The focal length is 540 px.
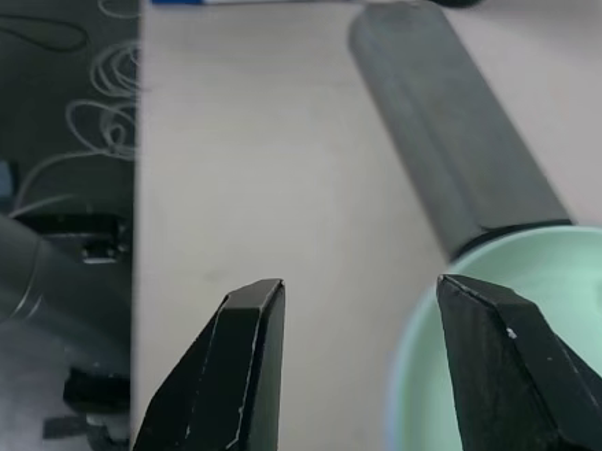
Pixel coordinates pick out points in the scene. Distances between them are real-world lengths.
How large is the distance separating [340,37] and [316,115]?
58mm

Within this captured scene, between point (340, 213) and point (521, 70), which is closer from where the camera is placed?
point (340, 213)

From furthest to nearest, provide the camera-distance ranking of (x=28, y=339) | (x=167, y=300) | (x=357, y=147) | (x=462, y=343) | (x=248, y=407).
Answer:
(x=28, y=339) > (x=357, y=147) > (x=167, y=300) > (x=462, y=343) > (x=248, y=407)

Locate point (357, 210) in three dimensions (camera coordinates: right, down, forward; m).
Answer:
(0.024, -0.006, 0.229)

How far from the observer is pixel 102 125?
1059mm

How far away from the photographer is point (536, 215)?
20.7cm

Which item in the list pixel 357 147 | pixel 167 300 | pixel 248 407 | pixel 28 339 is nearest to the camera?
pixel 248 407

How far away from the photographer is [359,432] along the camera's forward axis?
0.579 feet

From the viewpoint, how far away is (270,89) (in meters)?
0.260

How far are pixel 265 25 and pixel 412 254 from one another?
5.78 inches

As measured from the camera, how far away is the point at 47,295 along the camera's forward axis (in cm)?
47.9

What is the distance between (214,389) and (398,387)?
104 mm

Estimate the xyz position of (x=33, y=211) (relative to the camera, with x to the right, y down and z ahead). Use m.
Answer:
(-0.471, -0.024, 0.946)

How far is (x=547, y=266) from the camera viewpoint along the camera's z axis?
0.209m

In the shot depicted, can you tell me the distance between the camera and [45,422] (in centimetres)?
79.3

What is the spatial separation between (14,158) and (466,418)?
1.078m

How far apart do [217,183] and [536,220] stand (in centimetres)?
12.8

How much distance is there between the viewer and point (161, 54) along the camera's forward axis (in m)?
0.262

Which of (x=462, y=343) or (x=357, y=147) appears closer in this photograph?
(x=462, y=343)

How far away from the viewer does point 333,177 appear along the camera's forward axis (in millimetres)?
237

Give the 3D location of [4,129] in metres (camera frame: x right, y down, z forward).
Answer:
(-0.563, -0.183, 1.023)

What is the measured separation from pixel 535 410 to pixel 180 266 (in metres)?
0.159

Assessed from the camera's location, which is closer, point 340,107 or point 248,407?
point 248,407
